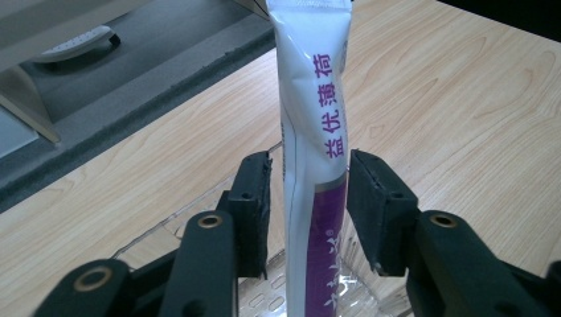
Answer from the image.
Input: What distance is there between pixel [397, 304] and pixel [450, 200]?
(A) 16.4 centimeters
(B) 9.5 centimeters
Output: B
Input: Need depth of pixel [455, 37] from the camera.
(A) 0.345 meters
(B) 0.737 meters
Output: A
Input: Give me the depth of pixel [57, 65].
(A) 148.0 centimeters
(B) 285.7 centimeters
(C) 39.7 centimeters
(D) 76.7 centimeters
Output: A
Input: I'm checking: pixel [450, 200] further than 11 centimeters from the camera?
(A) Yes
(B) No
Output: A
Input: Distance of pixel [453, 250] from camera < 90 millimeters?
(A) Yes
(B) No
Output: A
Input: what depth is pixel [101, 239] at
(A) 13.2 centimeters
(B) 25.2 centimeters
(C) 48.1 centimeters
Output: B
